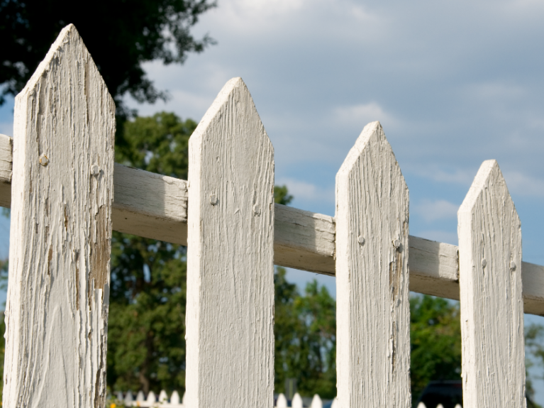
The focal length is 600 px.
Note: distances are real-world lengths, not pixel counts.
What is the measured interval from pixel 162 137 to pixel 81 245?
68.6 ft

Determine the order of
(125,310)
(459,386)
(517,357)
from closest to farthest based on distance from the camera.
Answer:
(517,357)
(459,386)
(125,310)

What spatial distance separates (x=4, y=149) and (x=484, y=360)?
47.9 inches

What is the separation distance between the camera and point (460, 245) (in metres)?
1.59

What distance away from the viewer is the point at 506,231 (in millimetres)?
1666

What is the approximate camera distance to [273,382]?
3.99 feet

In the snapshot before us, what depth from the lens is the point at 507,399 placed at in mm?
1539

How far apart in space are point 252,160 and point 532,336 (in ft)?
80.2

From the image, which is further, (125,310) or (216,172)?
(125,310)

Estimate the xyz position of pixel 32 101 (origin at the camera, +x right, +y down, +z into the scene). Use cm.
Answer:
(-41, -18, 105)

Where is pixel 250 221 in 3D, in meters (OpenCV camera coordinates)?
(-0.05, 0.04, 1.23)

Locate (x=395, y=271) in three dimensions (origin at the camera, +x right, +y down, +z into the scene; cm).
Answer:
(30, 16, 142)

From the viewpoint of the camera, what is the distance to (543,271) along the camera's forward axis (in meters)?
1.80

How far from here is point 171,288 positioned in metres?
20.4

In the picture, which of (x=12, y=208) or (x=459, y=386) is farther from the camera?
(x=459, y=386)

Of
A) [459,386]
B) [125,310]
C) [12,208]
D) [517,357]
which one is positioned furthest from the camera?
[125,310]

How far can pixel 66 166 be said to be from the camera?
3.46 feet

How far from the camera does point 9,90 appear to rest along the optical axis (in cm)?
959

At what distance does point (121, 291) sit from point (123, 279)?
0.42 m

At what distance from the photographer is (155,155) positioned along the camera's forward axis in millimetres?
21141

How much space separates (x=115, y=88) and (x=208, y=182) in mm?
9187

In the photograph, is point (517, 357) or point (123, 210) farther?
point (517, 357)

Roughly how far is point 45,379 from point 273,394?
46 cm
